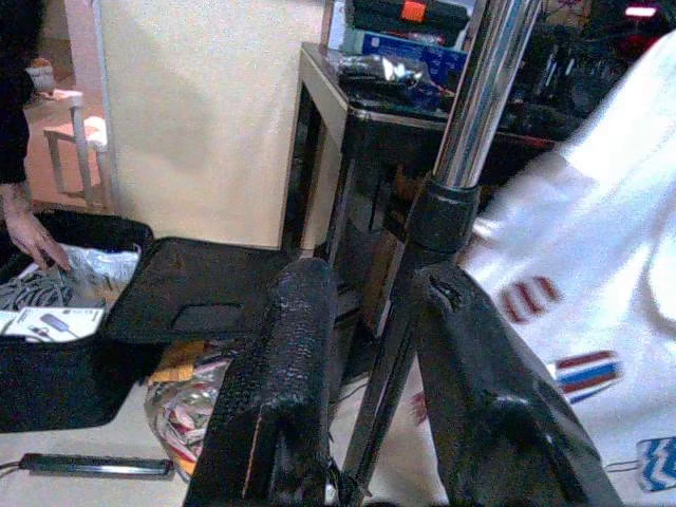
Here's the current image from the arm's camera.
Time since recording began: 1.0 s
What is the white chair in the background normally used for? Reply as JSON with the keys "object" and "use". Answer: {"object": "chair", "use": "sitting on"}
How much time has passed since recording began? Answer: 1.0 s has passed since recording began.
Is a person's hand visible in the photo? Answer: Yes, on the left.
Which is nearer to the camera, would you say: the spot at (446, 217) or the point at (298, 114)? Answer: spot at (446, 217)
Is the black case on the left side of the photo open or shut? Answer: The black case on the left is open.
Does the camera see the point at (158, 246) from a shorter distance than the point at (78, 325)? Answer: nope
